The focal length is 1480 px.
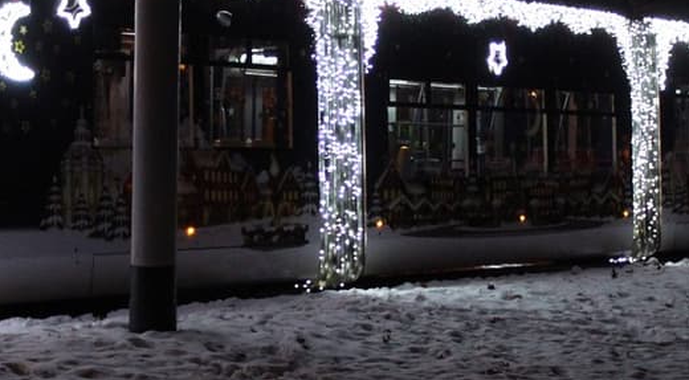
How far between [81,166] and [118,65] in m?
0.96

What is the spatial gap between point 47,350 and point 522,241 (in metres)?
7.83

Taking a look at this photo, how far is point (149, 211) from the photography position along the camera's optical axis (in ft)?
35.2

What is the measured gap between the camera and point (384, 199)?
14647mm

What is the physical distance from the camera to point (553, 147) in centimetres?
1690

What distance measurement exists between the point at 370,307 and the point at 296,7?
298 cm

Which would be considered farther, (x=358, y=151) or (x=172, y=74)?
(x=358, y=151)

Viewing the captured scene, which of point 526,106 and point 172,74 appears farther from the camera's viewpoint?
point 526,106

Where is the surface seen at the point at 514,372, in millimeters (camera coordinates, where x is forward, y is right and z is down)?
(9844, 1130, 1211)

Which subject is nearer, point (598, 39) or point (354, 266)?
point (354, 266)

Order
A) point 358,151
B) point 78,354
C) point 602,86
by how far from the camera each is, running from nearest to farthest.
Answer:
point 78,354 < point 358,151 < point 602,86

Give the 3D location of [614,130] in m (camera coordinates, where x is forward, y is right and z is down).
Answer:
(17.79, 3.26, -0.72)

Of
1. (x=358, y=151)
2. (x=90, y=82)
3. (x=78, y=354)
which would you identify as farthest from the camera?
(x=358, y=151)

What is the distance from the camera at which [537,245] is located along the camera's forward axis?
16762 mm

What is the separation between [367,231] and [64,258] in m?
3.66

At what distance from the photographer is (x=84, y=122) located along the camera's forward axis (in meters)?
11.9

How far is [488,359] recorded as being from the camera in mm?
10377

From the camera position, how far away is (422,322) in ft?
40.2

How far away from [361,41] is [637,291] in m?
3.75

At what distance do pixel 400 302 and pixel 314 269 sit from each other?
1037 millimetres

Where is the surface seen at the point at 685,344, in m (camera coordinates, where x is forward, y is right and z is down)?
(11.25, 2.59, 1.18)

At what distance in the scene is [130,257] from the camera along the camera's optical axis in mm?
11611

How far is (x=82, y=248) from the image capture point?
11.9m
